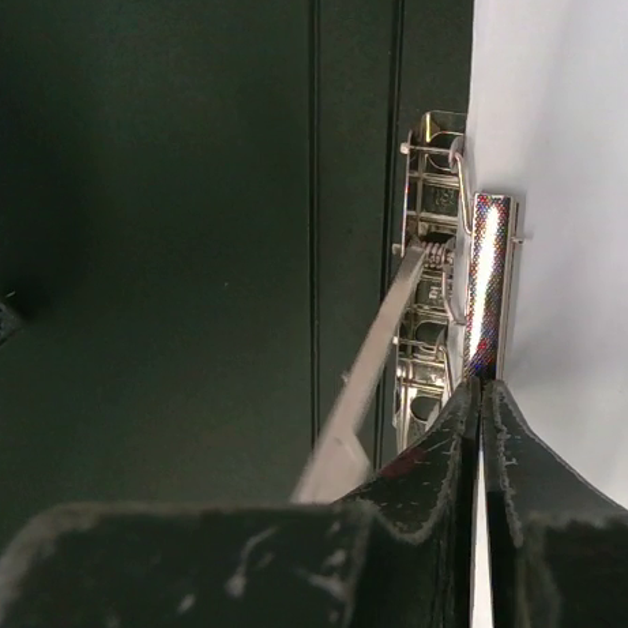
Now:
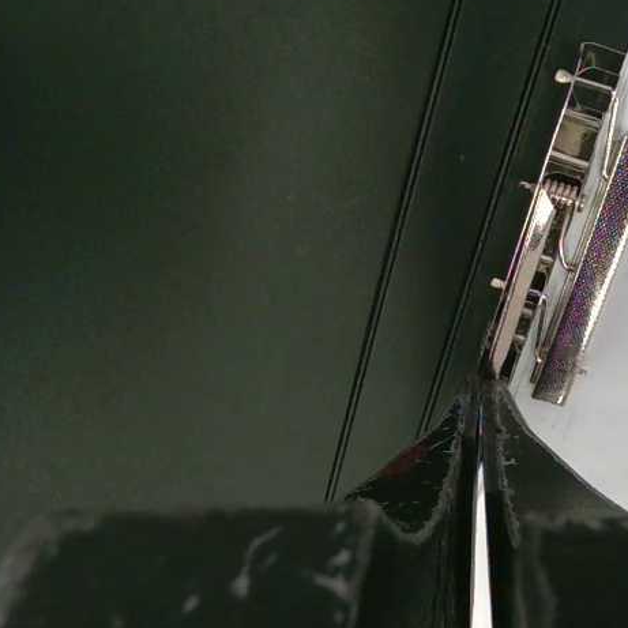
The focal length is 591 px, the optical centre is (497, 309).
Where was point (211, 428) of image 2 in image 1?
[213, 473]
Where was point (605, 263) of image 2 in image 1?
[493, 308]
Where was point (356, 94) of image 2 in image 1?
[257, 191]
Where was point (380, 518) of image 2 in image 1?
on the gripper
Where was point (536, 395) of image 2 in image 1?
hidden
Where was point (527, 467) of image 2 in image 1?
on the gripper
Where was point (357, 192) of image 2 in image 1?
[276, 270]
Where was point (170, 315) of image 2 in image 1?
[166, 382]
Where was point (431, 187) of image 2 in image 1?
[331, 258]
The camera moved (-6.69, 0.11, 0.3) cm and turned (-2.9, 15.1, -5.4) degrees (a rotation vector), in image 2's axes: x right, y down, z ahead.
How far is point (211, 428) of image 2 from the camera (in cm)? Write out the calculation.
In image 1: (213, 473)
Lens distortion: small
Without the rotation = (213, 473) rotated by (2.9, -15.1, 5.4) degrees = (-23, 429)
Parallax in x = -23 - 211 = -234 px
Pixels from centre = -23 - 497 = -520 px
Depth = (focal length × move right - pixels from centre × move ahead) / parallax = (591 × (-6.69) - (-520) × 0.3) / (-234) = (-3953.79 - (-156)) / (-234) = -3797.79 / (-234) = 16.2 cm
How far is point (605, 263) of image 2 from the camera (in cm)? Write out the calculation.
In image 1: (493, 308)
Lens distortion: small
Without the rotation = (493, 308) rotated by (2.9, -15.1, 5.4) degrees = (335, 269)
Parallax in x = 335 - 605 = -270 px
Pixels from centre = 335 - 497 = -162 px
Depth = (focal length × move right - pixels from centre × move ahead) / parallax = (591 × (-6.69) - (-162) × 0.3) / (-270) = (-3953.79 - (-48.6)) / (-270) = -3905.19 / (-270) = 14.5 cm
